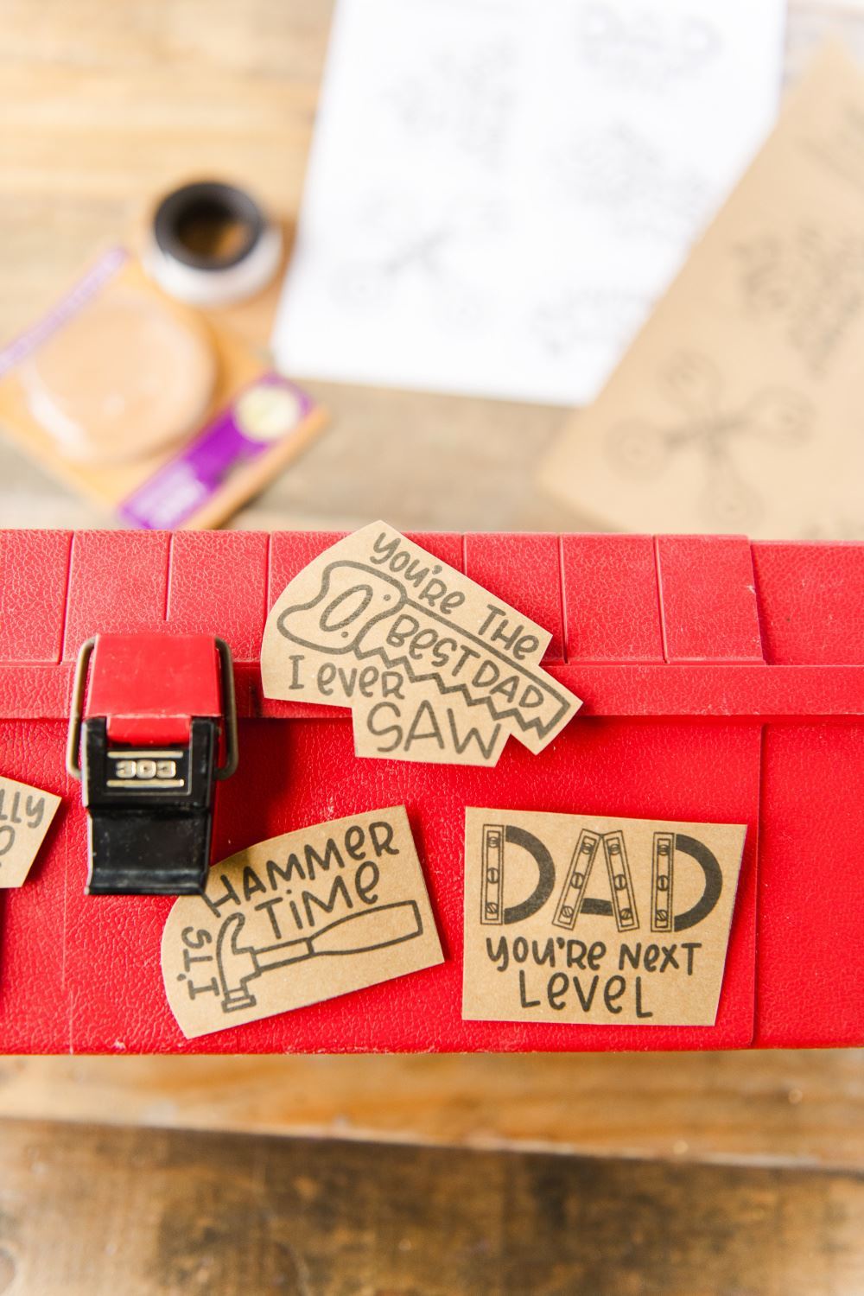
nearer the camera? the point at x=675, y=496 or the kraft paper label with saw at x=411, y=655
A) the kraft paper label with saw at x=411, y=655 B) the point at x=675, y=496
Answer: A)
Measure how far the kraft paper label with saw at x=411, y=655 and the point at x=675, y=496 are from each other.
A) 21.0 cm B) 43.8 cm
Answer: A)
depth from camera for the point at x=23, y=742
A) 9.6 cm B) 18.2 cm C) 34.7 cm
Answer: C)
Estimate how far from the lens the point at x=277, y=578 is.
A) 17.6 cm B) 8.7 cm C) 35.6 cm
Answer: C)
